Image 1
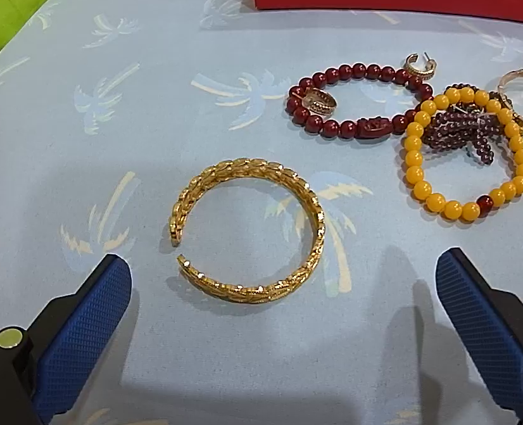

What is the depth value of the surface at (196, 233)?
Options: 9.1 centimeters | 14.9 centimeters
14.9 centimeters
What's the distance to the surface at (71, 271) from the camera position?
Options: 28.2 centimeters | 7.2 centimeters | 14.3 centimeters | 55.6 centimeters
14.3 centimeters
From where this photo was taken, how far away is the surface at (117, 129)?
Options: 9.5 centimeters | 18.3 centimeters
18.3 centimeters
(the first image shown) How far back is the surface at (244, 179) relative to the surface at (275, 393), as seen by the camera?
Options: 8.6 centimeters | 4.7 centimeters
4.7 centimeters
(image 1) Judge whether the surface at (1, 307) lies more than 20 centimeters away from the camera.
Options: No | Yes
No
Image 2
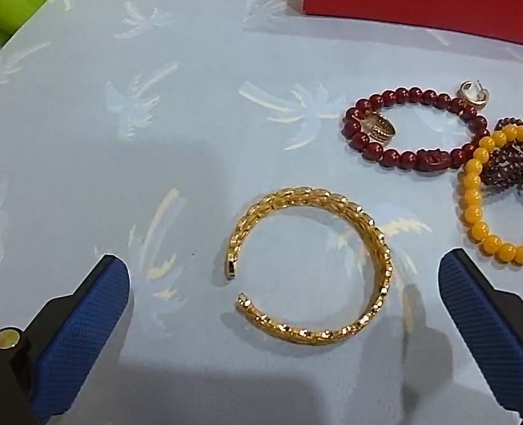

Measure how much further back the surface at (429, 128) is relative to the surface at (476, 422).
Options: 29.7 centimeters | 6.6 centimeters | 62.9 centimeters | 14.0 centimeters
6.6 centimeters
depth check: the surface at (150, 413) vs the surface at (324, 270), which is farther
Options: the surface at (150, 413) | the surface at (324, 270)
the surface at (324, 270)
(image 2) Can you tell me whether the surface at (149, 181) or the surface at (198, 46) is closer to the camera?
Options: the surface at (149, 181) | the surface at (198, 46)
the surface at (149, 181)
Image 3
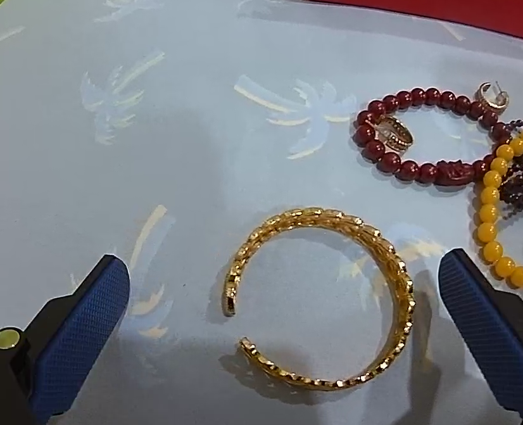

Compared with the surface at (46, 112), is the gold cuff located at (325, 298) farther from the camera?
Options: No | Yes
No
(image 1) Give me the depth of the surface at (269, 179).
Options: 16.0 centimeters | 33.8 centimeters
16.0 centimeters
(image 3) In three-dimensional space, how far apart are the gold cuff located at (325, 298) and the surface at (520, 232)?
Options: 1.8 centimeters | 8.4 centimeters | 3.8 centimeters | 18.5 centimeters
8.4 centimeters
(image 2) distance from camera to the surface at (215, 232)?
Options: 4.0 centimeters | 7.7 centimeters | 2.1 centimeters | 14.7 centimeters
14.7 centimeters
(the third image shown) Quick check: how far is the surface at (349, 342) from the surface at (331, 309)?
1.2 centimeters.
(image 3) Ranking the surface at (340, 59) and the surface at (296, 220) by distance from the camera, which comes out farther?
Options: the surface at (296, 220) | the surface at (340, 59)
the surface at (340, 59)
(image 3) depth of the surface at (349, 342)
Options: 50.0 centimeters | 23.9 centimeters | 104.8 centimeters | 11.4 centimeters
11.4 centimeters
